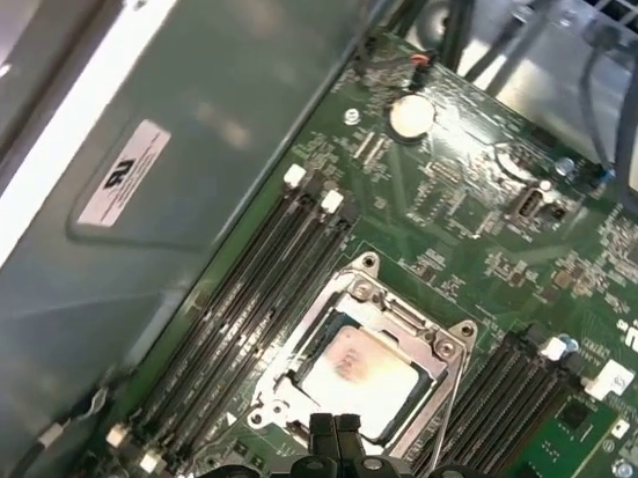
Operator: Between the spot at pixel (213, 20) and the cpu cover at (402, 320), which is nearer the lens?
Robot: Pretty sure it's the spot at pixel (213, 20).
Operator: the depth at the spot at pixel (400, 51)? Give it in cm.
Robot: It's 22.3 centimeters away.
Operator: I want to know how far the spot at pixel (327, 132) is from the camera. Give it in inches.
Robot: Depth: 8.8 inches.
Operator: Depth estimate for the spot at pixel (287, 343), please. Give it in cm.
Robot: The depth is 21.9 centimeters.
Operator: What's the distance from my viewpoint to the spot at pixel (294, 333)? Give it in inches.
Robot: It's 8.6 inches away.
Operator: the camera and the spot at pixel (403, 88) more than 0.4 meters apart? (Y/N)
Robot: N.
